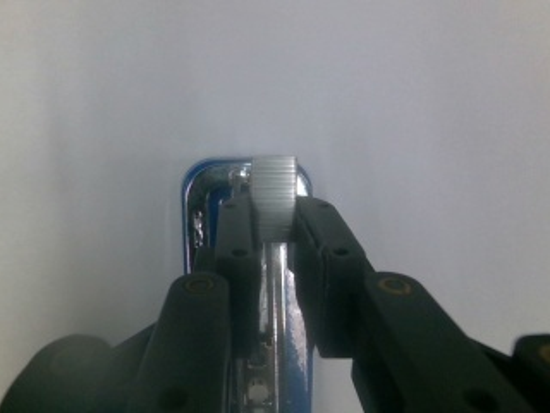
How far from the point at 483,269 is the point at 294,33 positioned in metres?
0.141

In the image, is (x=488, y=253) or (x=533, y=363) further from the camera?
(x=488, y=253)

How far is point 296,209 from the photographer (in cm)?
9.8

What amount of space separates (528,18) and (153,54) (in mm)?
177

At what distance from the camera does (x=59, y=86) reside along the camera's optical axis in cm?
16.0

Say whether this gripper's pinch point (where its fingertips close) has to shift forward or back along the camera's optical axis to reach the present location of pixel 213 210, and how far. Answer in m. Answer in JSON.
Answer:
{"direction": "forward", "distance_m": 0.039}

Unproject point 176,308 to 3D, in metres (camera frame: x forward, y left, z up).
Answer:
(0.062, 0.017, -0.017)

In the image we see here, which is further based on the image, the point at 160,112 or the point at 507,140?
the point at 507,140

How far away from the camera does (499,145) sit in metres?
0.185

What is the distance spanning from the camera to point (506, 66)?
186 mm

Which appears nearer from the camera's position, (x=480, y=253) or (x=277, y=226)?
(x=277, y=226)

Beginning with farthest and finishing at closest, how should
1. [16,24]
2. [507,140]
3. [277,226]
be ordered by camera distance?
[507,140], [16,24], [277,226]

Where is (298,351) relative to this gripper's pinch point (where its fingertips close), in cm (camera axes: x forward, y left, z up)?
(4.6, -1.1, -5.5)

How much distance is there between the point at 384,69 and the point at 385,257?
0.087 m

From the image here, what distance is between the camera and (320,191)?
175mm

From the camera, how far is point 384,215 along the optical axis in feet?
0.585

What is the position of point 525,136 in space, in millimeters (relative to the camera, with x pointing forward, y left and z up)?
(187, -117, 33)

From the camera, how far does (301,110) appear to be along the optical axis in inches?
6.84

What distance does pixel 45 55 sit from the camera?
0.159 m

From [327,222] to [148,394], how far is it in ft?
0.181

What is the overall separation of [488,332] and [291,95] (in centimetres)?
14.4

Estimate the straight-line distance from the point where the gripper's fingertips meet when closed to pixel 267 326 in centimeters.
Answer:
4.2

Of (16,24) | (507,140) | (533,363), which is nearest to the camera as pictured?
(533,363)

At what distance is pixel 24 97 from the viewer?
0.157m

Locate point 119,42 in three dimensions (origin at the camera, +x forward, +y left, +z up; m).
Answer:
(0.163, 0.071, 0.075)

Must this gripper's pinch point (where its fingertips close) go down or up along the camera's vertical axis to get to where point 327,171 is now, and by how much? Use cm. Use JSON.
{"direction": "up", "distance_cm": 2.3}

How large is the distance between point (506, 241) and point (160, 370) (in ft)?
0.604
